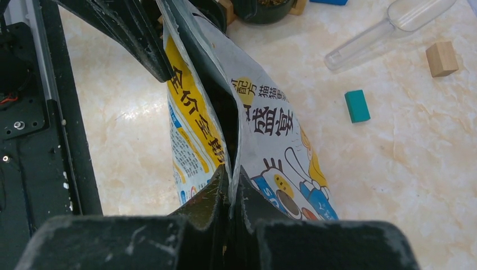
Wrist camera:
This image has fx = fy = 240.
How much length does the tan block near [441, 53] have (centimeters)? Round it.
5 cm.
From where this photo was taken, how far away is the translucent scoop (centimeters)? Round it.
39 cm.
